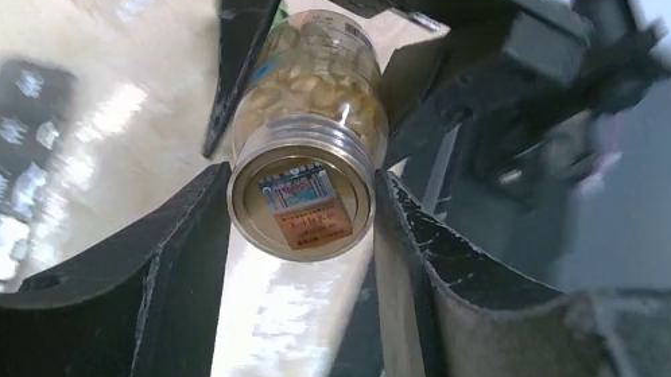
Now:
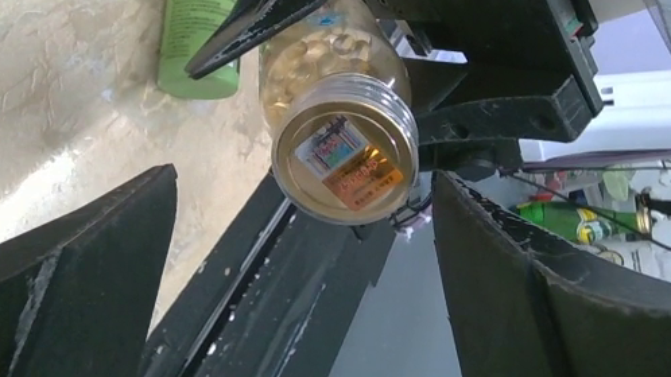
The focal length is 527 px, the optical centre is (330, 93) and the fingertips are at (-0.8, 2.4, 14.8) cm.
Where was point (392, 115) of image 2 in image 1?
[320, 142]
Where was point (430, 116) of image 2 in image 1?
[426, 108]
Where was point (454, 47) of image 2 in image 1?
[434, 18]
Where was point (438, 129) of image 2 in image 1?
[440, 118]
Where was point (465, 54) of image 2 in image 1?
[444, 22]
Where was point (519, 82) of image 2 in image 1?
[480, 40]
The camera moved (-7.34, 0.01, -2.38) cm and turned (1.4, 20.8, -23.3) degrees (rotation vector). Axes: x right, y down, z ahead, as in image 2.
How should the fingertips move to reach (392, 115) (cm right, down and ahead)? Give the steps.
Match in image 1: (320, 142)
Lens distortion: small
Corrected for the turn = (320, 142) rotated by (-1.4, -20.8, 23.3) degrees = (100, 110)
Parallax in x = 100 - 392 = -292 px
Pixels from centre = 100 - 330 = -230 px
Depth = (focal length * move right - pixels from centre * move ahead) / parallax = (527 * (-7.34) - (-230) * (-2.38)) / (-292) = (-3868.18 - 547.4) / (-292) = -4415.58 / (-292) = 15.1 cm
Right of the camera = (x - centre x) * depth / focal length = (392 - 330) * 15.1 / 527 = 1.8 cm
Down from the camera = (y - centre y) * depth / focal length = (115 - 93) * 15.1 / 527 = 0.6 cm
From the fingertips = (right, down, depth) - fingertips = (1.8, 0.6, 15.1) - (-0.8, 2.4, 14.8) = (2.6, -1.8, 0.3) cm
Would the fingertips close on that exact spot? no
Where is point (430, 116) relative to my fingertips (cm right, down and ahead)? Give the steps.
Match in image 1: (426, 108)
Lens distortion: small
Corrected for the turn = (426, 108) rotated by (-1.4, -20.8, 23.3) degrees = (221, 119)
Parallax in x = 221 - 430 = -209 px
Pixels from centre = 221 - 330 = -109 px
Depth = (focal length * move right - pixels from centre * move ahead) / parallax = (527 * (-7.34) - (-109) * (-2.38)) / (-209) = (-3868.18 - 259.42) / (-209) = -4127.6 / (-209) = 19.7 cm
Right of the camera = (x - centre x) * depth / focal length = (430 - 330) * 19.7 / 527 = 3.7 cm
Down from the camera = (y - centre y) * depth / focal length = (116 - 93) * 19.7 / 527 = 0.9 cm
From the fingertips = (right, down, depth) - fingertips = (3.7, 0.9, 19.7) - (-0.8, 2.4, 14.8) = (4.5, -1.5, 4.9) cm
Would the fingertips close on that exact spot? no
